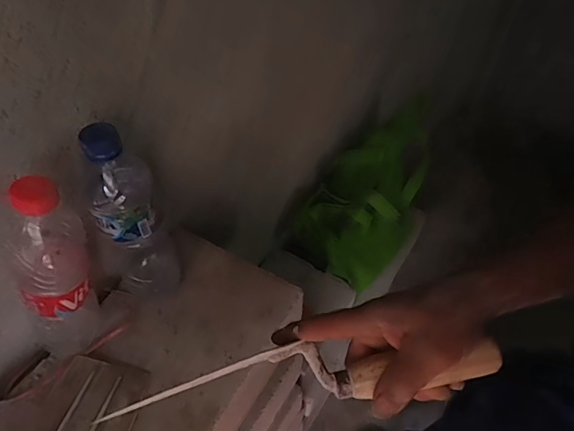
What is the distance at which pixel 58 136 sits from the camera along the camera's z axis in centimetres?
38.0

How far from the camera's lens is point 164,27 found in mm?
526

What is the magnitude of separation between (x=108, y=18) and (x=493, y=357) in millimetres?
425

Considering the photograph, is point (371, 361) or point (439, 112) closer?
point (371, 361)

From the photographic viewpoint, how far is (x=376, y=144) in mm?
853

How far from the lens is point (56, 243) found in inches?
13.13

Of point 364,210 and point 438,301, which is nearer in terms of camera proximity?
point 438,301

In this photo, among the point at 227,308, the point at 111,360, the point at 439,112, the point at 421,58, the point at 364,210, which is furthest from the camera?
the point at 439,112

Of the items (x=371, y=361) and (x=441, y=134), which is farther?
(x=441, y=134)

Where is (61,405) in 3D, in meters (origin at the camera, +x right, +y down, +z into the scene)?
(-0.223, 0.187, 0.419)

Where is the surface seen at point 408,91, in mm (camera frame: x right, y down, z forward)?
(487, -497, 1702)

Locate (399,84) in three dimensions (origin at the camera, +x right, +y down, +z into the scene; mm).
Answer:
(446, -516, 1681)

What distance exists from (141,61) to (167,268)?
0.772ft

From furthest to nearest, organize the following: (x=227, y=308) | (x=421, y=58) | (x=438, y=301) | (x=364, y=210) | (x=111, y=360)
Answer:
(x=421, y=58) > (x=364, y=210) > (x=227, y=308) > (x=111, y=360) > (x=438, y=301)

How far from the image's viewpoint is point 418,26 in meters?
1.340

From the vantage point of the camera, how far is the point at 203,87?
2.027 ft

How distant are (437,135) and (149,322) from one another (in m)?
1.619

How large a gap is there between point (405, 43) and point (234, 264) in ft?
3.866

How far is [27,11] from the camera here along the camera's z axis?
310 mm

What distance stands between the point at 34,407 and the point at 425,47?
1492 millimetres

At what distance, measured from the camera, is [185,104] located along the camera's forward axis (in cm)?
63.3

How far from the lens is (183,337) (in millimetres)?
480

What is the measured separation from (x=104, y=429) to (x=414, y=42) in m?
1.405
